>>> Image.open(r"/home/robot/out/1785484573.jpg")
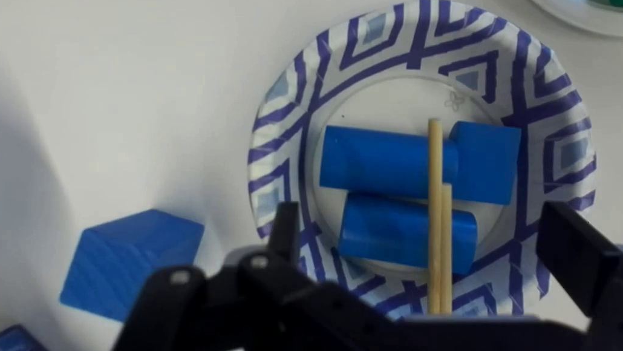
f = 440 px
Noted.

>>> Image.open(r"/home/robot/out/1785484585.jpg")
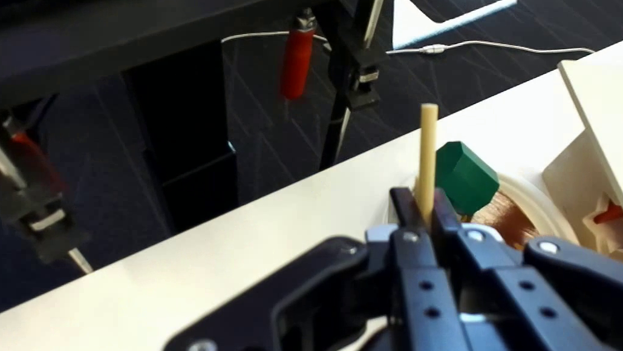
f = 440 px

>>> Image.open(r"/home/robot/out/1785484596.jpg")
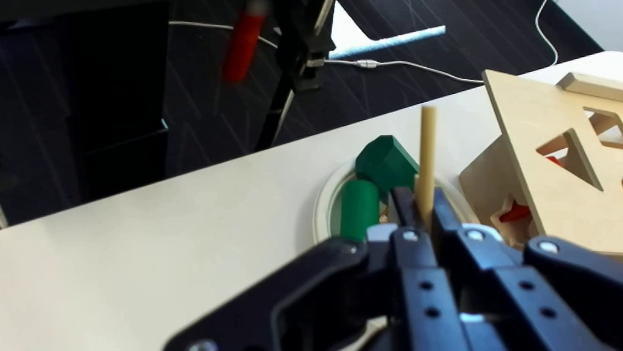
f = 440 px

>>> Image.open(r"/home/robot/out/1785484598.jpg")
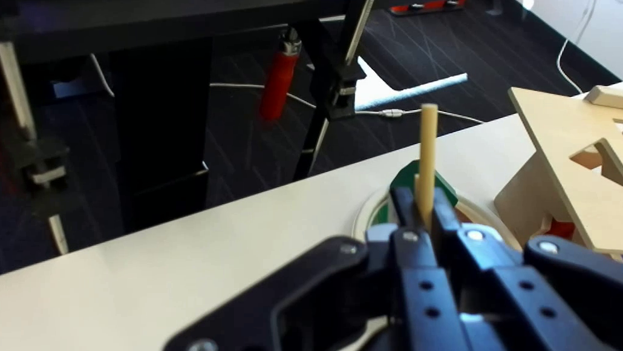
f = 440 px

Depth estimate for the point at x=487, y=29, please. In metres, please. 2.45
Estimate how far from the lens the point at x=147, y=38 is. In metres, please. 0.23
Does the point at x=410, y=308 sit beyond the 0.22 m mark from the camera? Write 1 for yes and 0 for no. 0
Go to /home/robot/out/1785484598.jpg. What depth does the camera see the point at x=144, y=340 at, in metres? 0.26
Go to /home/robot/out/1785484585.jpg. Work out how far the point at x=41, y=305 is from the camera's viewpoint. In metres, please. 0.27
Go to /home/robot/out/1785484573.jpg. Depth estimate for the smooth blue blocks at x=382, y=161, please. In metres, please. 0.19
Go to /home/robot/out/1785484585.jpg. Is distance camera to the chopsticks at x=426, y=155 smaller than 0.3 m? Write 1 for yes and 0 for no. 1
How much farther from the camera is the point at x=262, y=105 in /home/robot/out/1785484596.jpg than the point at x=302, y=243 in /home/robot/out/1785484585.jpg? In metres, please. 1.12
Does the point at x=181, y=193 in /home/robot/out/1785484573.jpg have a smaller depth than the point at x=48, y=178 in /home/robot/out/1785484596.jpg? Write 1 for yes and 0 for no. 1
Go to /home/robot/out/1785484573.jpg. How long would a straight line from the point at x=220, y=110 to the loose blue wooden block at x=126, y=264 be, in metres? 0.09
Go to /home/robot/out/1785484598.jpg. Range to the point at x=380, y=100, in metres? 1.77
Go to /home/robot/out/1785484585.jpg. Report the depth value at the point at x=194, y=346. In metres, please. 0.09
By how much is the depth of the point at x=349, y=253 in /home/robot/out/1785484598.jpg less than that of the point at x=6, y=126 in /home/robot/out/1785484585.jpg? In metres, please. 0.08
